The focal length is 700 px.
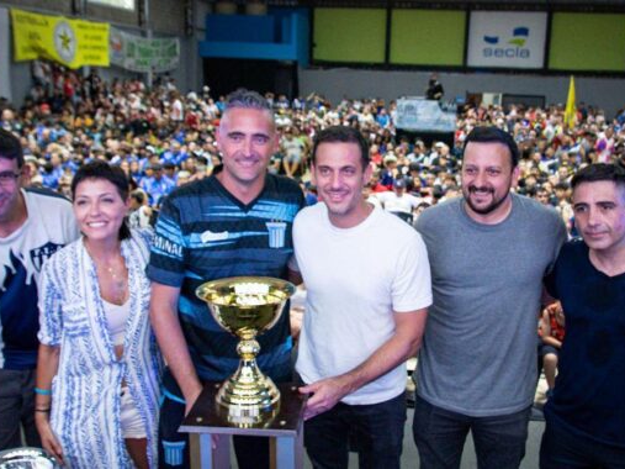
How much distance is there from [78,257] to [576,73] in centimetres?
2929

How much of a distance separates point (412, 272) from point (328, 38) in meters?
28.4

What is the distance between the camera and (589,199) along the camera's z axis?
7.47 ft

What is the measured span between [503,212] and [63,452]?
66.0 inches

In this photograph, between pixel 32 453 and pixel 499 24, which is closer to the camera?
pixel 32 453

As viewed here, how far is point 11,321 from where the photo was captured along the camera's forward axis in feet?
7.99

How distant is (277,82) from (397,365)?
1060 inches

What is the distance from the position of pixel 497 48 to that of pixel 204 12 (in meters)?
12.0

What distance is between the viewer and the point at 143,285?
2.24 m

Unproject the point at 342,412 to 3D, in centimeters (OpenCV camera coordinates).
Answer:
(10, 60, 237)

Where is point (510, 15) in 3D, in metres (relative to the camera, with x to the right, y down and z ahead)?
(7.99, -8.82, 28.39)

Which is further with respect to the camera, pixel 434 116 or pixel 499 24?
pixel 499 24

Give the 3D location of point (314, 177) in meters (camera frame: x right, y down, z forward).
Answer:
(0.01, -0.18, 2.18)

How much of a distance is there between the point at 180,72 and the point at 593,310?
2584 centimetres

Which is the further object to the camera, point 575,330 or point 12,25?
point 12,25

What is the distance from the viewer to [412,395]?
4.49m

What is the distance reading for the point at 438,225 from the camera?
2.41 m

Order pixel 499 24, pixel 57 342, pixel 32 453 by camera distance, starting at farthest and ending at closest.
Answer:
pixel 499 24, pixel 57 342, pixel 32 453

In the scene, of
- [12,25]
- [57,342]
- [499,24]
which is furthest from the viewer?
[499,24]

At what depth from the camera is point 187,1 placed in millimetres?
26165

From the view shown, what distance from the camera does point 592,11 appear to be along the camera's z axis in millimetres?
28058

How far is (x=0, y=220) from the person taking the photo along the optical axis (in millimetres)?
2384

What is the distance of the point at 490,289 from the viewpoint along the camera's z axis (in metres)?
2.32
